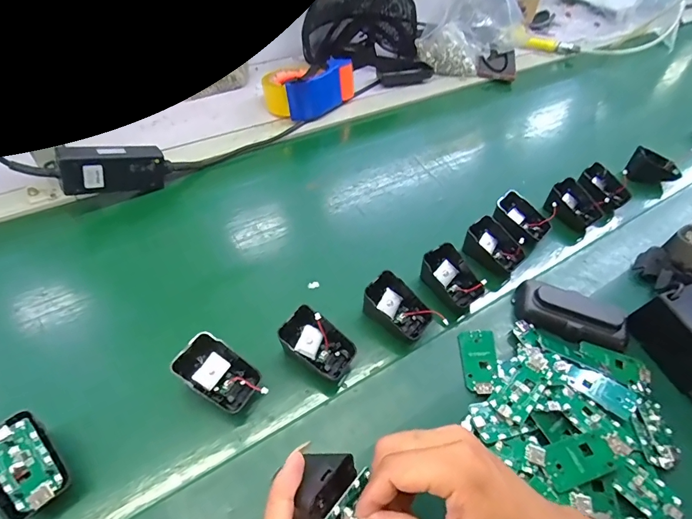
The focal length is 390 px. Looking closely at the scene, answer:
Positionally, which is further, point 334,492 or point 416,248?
point 416,248

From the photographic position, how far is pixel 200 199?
63.2 cm

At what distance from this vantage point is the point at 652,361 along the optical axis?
391mm

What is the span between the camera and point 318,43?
2.611ft

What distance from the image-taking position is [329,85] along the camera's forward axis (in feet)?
2.167

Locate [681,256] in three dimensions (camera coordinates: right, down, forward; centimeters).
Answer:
(38.2, -0.4, 44.5)

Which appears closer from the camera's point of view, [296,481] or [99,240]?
[296,481]

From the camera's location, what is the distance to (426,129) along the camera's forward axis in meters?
0.913

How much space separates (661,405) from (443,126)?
28.96 inches

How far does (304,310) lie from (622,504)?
0.297 meters

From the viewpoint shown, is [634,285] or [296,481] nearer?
[296,481]

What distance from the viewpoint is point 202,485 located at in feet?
0.950

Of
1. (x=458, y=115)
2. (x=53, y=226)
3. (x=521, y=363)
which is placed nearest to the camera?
(x=521, y=363)

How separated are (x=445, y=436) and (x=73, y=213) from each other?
21.41 inches

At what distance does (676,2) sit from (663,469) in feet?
3.619

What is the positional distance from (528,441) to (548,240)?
0.273m

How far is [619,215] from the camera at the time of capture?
1.786 ft

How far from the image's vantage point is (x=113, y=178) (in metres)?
0.486

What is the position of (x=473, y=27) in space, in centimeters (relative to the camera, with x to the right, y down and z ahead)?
(24.5, -44.3, 74.7)

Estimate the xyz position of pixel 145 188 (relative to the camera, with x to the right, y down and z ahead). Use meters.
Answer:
(-0.266, -0.095, 0.516)

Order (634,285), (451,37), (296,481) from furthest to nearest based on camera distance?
(451,37) > (634,285) > (296,481)

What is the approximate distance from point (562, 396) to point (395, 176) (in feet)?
1.193

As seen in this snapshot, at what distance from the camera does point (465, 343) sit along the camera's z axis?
0.384m
